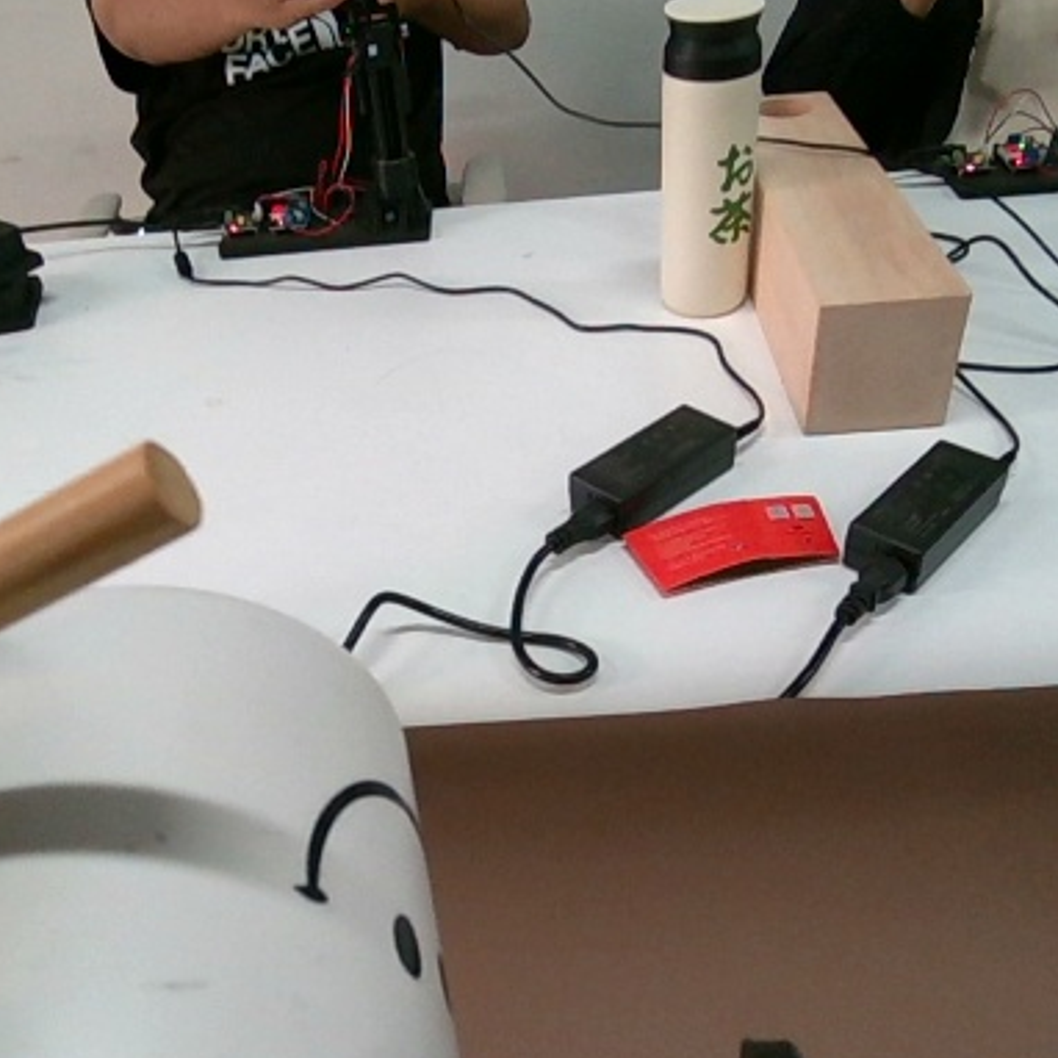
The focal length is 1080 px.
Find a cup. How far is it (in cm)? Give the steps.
Position in the image: (718, 134)
Endpoints: (663, 152), (754, 156)
Size in pixels = √((754 − 663)² + (156 − 152)²) = 91 px
Real size ≈ 6.4 cm
Distance from the camera = focal length × real size ÷ size in pixels = 1080 × 6.4 ÷ 91 = 76.0 cm
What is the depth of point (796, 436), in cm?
69.8
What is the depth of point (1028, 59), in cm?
123.5
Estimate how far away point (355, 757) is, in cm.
15.7
